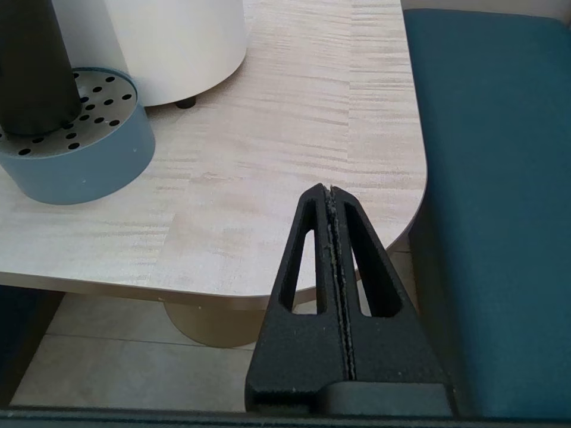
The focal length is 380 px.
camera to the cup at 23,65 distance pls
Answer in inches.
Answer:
9.9
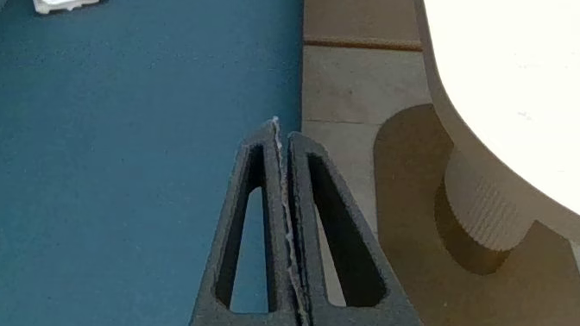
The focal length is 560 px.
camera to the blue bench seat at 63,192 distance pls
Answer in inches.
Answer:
27.4
